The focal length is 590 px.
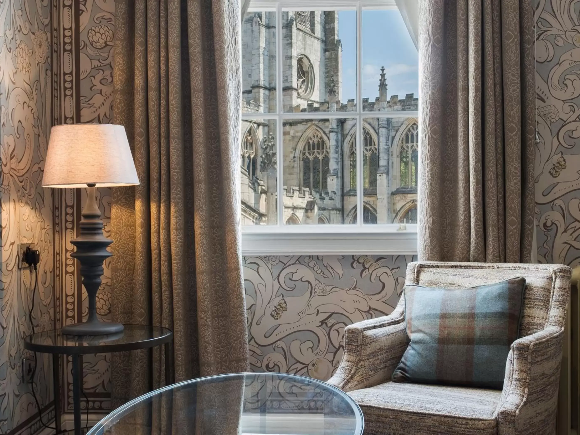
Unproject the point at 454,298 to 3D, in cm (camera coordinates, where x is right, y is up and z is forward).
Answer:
(60, -29, 216)

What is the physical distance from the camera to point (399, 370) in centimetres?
210

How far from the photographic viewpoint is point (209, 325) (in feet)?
8.30

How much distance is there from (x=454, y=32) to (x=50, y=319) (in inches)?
87.4

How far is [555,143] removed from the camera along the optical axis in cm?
262

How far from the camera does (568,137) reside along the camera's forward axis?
2613 mm

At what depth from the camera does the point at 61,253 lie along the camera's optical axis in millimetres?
2778

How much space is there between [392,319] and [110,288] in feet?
4.42

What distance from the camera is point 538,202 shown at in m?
2.63

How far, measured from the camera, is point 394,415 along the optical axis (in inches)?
69.0

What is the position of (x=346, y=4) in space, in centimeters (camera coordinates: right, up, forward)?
(27, 103, 287)

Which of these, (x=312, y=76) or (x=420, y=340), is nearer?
(x=420, y=340)

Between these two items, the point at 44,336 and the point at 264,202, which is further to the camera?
the point at 264,202

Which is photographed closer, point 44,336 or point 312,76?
point 44,336

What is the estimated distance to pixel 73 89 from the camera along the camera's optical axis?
277cm

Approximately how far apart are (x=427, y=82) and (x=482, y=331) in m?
1.09

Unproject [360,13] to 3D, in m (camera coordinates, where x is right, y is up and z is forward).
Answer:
(0.34, 0.99, 2.86)

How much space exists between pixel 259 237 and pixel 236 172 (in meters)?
0.33

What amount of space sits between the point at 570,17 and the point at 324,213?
1396 millimetres

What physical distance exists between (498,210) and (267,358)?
123cm

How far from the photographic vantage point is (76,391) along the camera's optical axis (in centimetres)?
216
